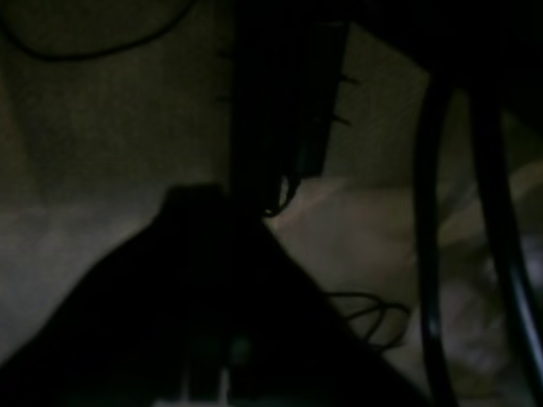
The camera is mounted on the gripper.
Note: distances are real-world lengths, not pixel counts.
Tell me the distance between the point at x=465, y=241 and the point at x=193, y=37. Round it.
Straight line: 50 cm.
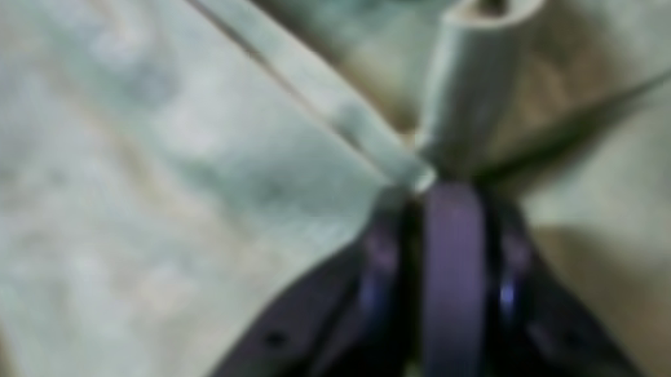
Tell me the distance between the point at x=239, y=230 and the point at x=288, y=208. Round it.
Straight line: 1 cm.
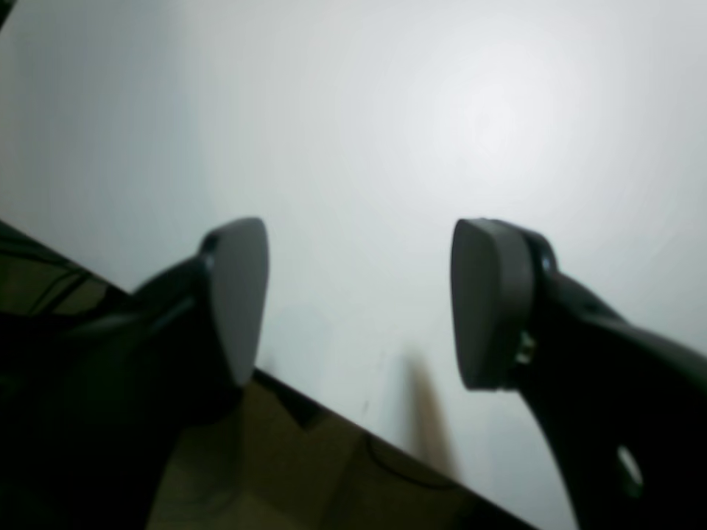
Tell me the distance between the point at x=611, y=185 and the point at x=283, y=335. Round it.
Straight line: 18 cm.
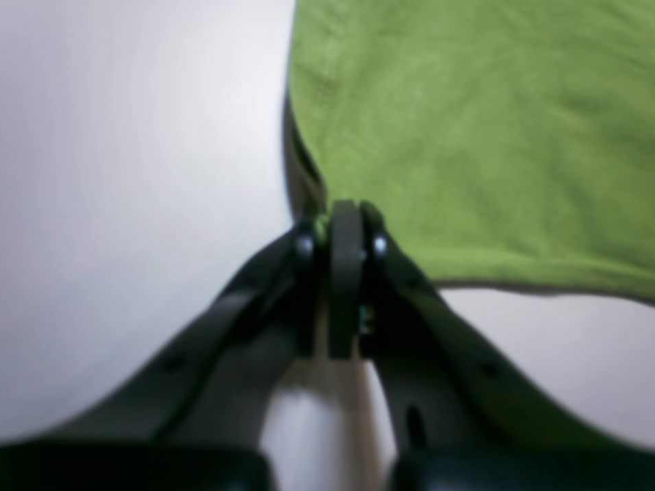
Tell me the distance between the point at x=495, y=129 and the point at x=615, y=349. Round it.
Straight line: 11 cm.
